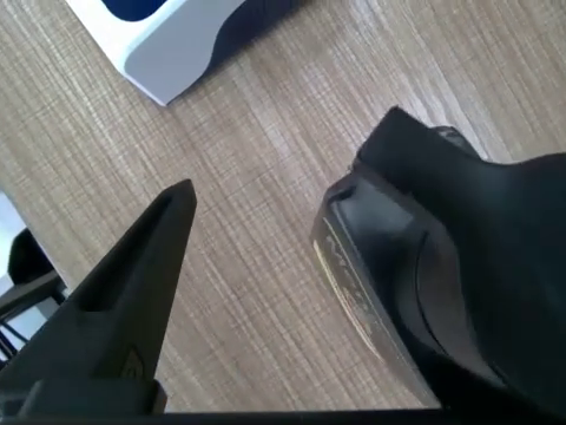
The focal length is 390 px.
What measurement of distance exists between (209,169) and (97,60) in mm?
75

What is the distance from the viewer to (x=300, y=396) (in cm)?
18.7

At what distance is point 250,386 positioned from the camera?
7.48 inches

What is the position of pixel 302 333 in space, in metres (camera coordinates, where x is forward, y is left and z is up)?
(0.186, -0.010, -0.058)

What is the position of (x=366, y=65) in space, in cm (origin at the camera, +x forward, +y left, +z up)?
(17.6, -3.9, 6.9)

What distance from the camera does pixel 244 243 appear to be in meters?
0.187

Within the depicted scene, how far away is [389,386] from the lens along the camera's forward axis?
0.599 feet

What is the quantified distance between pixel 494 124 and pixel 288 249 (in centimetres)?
11.3

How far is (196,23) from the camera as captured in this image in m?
0.130

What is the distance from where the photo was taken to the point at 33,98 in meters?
0.195

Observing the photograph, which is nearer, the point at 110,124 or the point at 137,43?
the point at 137,43

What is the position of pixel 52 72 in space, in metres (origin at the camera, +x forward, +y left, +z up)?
(0.193, 0.111, 0.068)

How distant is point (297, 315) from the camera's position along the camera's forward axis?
186 millimetres

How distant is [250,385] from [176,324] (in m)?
0.047

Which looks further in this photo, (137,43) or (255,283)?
(255,283)

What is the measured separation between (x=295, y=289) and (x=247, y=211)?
44mm

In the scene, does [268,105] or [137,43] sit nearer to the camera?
[137,43]

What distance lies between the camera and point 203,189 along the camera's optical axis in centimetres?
18.8

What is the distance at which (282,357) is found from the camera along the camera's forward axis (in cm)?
18.8

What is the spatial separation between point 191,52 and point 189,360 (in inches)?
5.55
